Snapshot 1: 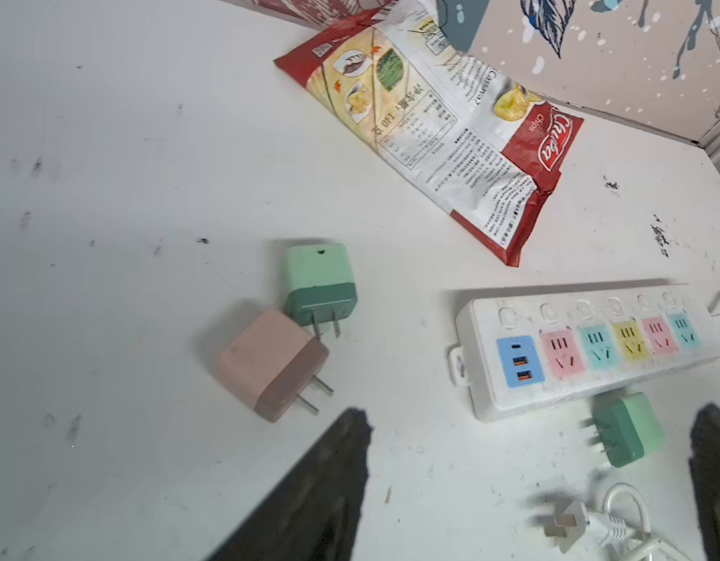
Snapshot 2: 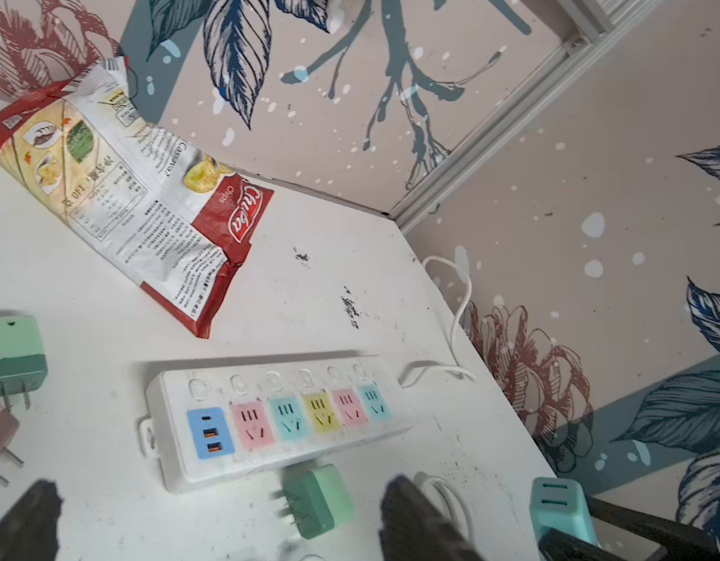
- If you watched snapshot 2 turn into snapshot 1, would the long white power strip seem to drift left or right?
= right
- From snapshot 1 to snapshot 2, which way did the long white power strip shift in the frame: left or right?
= left
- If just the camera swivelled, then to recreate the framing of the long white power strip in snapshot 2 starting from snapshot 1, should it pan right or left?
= right
